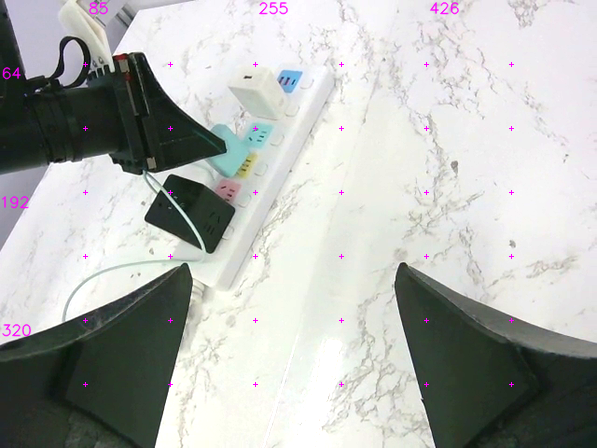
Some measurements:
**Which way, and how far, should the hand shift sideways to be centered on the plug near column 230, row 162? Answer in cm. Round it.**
left 7

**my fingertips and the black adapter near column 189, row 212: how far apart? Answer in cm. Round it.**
24

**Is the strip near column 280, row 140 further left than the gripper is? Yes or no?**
Yes.

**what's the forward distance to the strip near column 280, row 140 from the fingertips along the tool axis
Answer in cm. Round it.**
28

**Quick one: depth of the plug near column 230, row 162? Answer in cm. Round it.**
41

